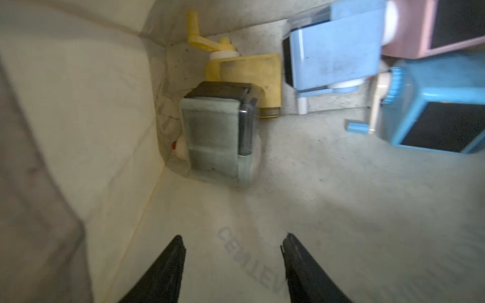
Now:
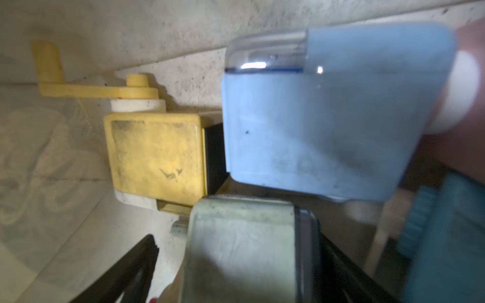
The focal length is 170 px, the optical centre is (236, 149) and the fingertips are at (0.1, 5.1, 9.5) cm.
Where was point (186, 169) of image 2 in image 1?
[271, 85]
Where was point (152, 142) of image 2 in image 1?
[249, 72]
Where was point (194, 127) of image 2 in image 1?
[278, 59]
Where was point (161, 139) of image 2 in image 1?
[255, 69]
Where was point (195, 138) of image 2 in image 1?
[277, 65]
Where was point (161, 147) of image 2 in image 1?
[254, 74]
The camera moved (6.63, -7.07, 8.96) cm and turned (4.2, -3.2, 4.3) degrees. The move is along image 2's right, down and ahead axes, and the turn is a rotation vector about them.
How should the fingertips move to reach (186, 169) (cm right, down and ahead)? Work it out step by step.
Same point in image 1: (271, 85)
Lens distortion: small
Corrected for the turn = (271, 85) rotated by (-4.2, 3.2, -4.3) degrees = (276, 95)
Parallax in x = 276 − 186 = 90 px
Pixels from centre = 276 − 236 = 40 px
Depth = (focal length × move right − pixels from centre × move ahead) / parallax = (170 × 6.63 − 40 × 8.96) / 90 = (1127.1 − 358.4) / 90 = 768.7 / 90 = 8.5 cm
Right of the camera = (x − centre x) × depth / focal length = (186 − 236) × 8.5 / 170 = -2.5 cm
Down from the camera = (y − centre y) × depth / focal length = (169 − 149) × 8.5 / 170 = 1.0 cm
Offset = (right, down, depth) − fingertips = (-2.5, 1.0, 8.5) − (0.1, 5.1, 9.5) = (-2.6, -4.1, -1.0) cm
Between the fingers? no
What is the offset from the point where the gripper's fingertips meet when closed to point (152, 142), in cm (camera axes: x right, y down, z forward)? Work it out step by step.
Same point in image 1: (249, 72)
Lens distortion: small
Corrected for the turn = (249, 72) rotated by (-4.2, 3.2, -4.3) degrees = (253, 85)
Parallax in x = 253 − 152 = 101 px
Pixels from centre = 253 − 236 = 17 px
Depth = (focal length × move right − pixels from centre × move ahead) / parallax = (170 × 6.63 − 17 × 8.96) / 101 = (1127.1 − 152.32) / 101 = 974.78 / 101 = 9.7 cm
Right of the camera = (x − centre x) × depth / focal length = (152 − 236) × 9.7 / 170 = -4.8 cm
Down from the camera = (y − centre y) × depth / focal length = (142 − 149) × 9.7 / 170 = -0.4 cm
Offset = (right, down, depth) − fingertips = (-4.8, -0.4, 9.7) − (0.1, 5.1, 9.5) = (-4.9, -5.5, 0.2) cm
Between the fingers? no
